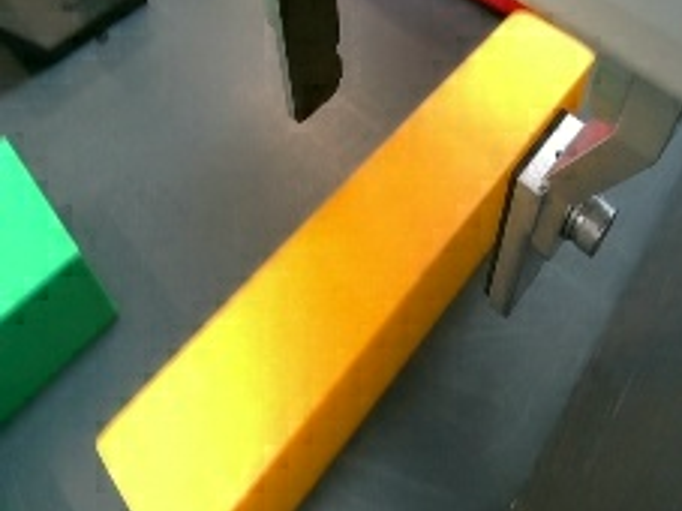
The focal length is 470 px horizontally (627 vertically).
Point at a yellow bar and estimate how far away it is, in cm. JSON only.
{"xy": [220, 449], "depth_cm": 11.8}
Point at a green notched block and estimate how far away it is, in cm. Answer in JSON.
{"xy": [52, 305], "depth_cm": 15.4}
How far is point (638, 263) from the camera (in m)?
0.187
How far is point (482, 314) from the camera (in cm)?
17.7
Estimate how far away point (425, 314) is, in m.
0.157
